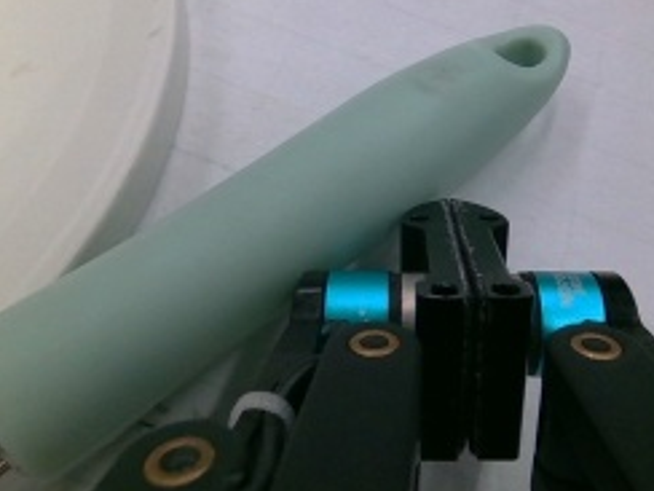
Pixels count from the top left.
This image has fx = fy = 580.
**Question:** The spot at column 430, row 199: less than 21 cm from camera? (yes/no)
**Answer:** Yes

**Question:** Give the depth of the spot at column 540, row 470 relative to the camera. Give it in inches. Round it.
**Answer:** 3 in

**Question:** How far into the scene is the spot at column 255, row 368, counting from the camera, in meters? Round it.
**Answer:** 0.09 m

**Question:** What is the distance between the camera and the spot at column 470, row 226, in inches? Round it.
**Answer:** 3 in

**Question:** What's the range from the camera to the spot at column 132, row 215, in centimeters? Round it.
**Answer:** 11 cm

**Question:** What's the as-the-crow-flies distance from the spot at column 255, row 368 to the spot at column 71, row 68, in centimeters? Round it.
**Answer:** 7 cm

